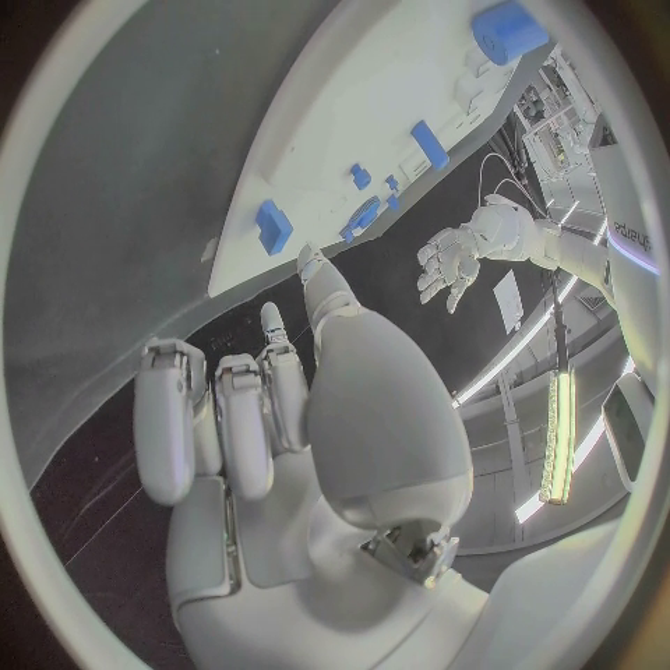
> Along the viewing direction, how far away is the spot at pixel (265, 268)?
8.3 in
> I need to know which is nearer the camera, the spot at pixel (175, 219) or the spot at pixel (349, 148).
The spot at pixel (175, 219)
> How far from the camera would you say the spot at pixel (279, 140) is?
2.7 in
> Which of the spot at pixel (413, 152) and the spot at pixel (471, 510) is the camera farther from?
The spot at pixel (471, 510)
> Tell me the distance from the viewpoint to the spot at pixel (487, 415).
89.2 in
